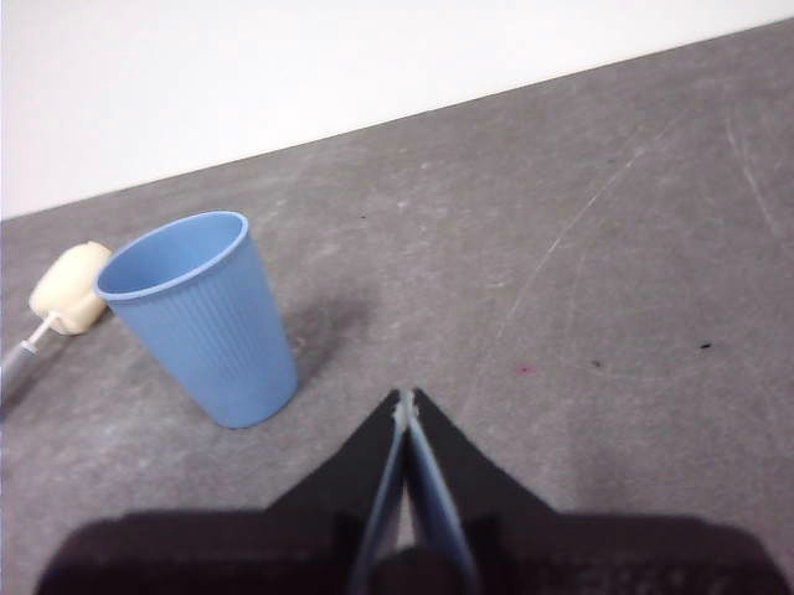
**Question:** How far laterally do the gripper fingers have to travel to be aligned with the cup?
**Answer:** Left 10.3 centimeters.

**Question:** In the approach direction, what's the distance between the fingertips and the cup?
**Answer:** 13.2 centimeters.

